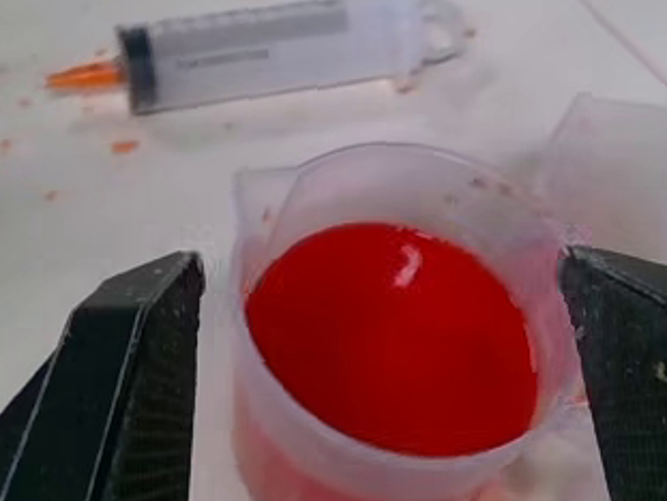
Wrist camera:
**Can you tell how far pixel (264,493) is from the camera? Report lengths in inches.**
10.5 inches

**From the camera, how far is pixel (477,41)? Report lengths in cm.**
41.8 centimetres

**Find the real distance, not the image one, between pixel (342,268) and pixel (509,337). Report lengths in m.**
0.052 metres

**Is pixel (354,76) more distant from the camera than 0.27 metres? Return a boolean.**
true

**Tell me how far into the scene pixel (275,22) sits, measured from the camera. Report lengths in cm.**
35.7 centimetres

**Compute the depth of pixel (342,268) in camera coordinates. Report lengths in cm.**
25.1 centimetres

